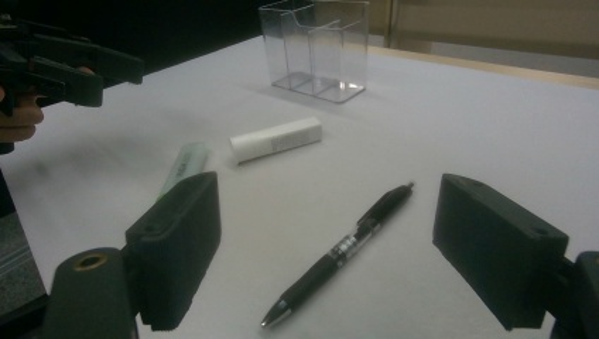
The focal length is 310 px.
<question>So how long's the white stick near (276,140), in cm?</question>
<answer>Best guess, 8.8 cm.</answer>
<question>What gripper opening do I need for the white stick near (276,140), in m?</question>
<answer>Close to 0.024 m.</answer>
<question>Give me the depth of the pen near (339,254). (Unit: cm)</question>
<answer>That's 18.6 cm.</answer>
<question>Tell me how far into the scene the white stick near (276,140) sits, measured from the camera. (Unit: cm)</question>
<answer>Depth: 28.8 cm.</answer>
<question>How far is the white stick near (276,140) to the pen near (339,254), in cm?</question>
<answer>I'd say 13.7 cm.</answer>
